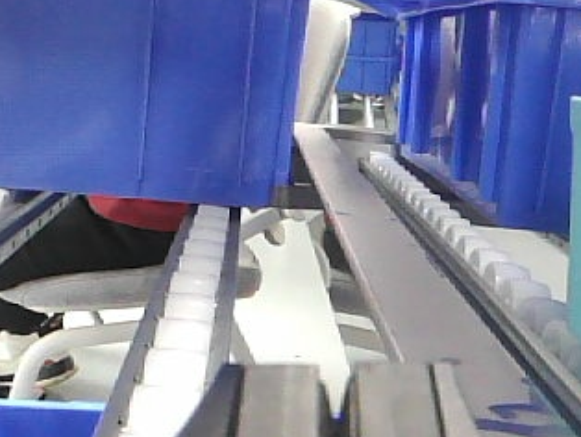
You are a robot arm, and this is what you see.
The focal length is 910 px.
<question>Is the spot at pixel 446,430 or the spot at pixel 185,63 the nearer one?</question>
<answer>The spot at pixel 446,430</answer>
<question>Is the spot at pixel 274,167 or the spot at pixel 515,404 the nearer one?</question>
<answer>The spot at pixel 515,404</answer>
<question>Is the spot at pixel 8,141 or the spot at pixel 173,330 the nearer one?</question>
<answer>The spot at pixel 173,330</answer>
